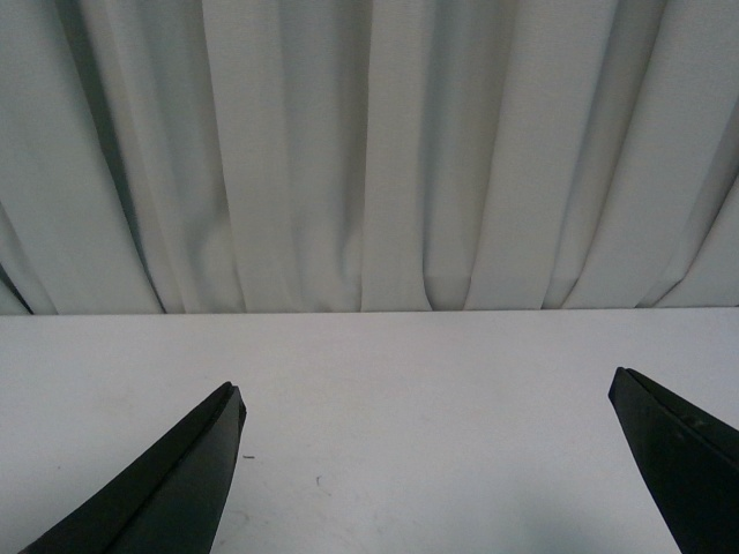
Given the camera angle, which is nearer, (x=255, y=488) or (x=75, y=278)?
(x=255, y=488)

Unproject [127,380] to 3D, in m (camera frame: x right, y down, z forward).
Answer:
(-0.259, 0.105, 0.489)

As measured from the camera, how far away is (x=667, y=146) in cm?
44.4

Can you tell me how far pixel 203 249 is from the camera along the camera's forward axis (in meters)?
0.540

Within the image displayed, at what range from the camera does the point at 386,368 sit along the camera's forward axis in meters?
0.499

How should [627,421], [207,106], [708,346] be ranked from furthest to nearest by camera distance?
[708,346], [207,106], [627,421]

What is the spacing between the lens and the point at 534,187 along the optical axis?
466 mm

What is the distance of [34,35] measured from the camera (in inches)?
15.64

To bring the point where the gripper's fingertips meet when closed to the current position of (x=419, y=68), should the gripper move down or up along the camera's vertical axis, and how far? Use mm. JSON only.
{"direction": "up", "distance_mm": 204}

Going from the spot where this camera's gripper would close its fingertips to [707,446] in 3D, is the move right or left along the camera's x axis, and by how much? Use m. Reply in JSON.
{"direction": "right", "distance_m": 0.047}

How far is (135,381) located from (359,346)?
244 mm

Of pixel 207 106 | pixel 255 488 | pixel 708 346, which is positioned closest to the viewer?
pixel 255 488

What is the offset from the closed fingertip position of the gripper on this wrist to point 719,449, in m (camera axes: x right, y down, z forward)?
(0.047, 0.004, -0.028)

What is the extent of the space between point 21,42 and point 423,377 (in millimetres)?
485

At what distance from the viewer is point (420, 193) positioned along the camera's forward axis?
46.6cm

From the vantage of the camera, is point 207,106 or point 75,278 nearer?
point 207,106

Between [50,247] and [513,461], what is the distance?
550 mm

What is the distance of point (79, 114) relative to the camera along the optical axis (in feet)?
1.449

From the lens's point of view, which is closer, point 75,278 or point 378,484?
point 378,484

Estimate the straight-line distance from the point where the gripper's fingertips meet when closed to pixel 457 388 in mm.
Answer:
390

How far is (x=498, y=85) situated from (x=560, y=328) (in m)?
0.294

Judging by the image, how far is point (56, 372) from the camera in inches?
19.67

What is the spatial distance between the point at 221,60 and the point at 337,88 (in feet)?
0.342

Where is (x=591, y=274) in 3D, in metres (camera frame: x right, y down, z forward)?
(0.266, -0.010, 0.549)

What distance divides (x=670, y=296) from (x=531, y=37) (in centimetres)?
38.7

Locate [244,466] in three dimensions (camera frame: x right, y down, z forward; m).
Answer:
(-0.107, 0.157, 0.389)

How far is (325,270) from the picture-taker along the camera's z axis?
0.546 m
